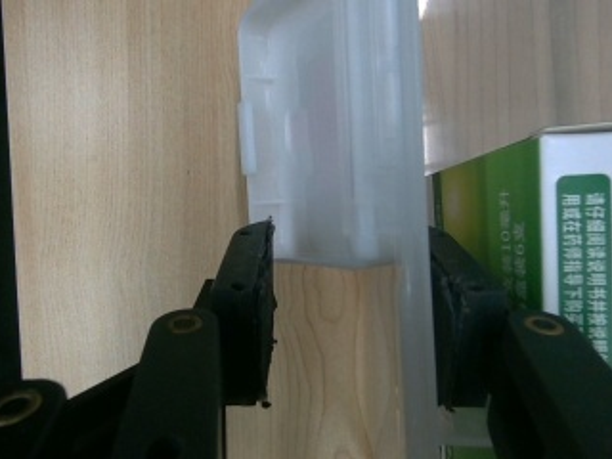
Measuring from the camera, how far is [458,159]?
0.163 metres

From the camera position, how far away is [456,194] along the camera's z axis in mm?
110

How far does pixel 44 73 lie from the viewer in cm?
16.7

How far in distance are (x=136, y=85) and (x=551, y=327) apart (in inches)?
6.48

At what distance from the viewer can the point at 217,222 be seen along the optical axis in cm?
16.7

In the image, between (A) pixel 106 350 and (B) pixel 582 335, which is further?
(A) pixel 106 350

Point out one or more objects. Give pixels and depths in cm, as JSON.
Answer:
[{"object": "green-and-white medicine carton", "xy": [607, 268], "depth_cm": 7.0}]

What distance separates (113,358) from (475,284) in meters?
0.154

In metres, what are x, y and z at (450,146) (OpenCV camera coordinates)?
(0.056, -0.033, 0.163)

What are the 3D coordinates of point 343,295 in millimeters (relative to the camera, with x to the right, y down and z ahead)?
(15, 26, 167)

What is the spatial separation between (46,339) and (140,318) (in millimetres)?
41

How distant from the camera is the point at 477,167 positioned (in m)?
0.096

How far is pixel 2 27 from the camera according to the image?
167 mm

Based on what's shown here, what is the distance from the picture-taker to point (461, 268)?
0.245 feet

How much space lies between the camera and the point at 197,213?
0.550 feet

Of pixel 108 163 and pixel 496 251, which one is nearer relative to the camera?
pixel 496 251

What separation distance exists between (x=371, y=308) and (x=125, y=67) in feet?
0.456
